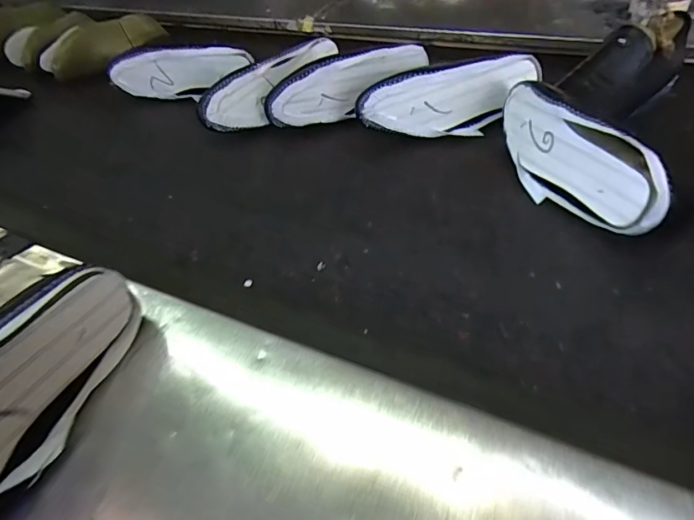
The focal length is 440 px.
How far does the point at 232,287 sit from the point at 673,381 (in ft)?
1.318

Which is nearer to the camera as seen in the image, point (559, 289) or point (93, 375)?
point (93, 375)

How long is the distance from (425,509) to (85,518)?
0.222m

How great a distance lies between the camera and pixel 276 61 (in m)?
0.679

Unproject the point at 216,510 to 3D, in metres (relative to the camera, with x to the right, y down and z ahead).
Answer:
(-0.084, 0.162, 0.282)

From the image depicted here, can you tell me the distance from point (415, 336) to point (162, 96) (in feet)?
2.199

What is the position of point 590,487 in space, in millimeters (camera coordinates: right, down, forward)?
(149, 139, 267)

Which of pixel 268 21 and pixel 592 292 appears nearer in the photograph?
pixel 592 292

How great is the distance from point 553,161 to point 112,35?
0.956 m

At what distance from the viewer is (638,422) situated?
0.325 m

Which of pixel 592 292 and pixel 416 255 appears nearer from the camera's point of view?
pixel 592 292

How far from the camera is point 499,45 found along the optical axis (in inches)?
30.09

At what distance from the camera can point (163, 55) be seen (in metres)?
0.746

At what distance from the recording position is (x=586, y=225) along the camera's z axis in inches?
18.60

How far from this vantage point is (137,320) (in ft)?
1.275

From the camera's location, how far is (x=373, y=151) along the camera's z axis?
0.614m

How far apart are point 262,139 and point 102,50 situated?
54.7cm

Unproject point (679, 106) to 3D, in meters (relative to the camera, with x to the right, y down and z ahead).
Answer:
(0.463, -0.213, 0.608)

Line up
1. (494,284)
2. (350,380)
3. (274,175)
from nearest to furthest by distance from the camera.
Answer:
1. (350,380)
2. (494,284)
3. (274,175)

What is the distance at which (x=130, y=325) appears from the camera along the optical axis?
1.256 ft

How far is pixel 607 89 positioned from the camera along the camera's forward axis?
578 mm

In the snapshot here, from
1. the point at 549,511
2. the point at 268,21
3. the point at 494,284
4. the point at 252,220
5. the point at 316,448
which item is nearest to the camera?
the point at 549,511

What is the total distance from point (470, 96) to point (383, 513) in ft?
1.732
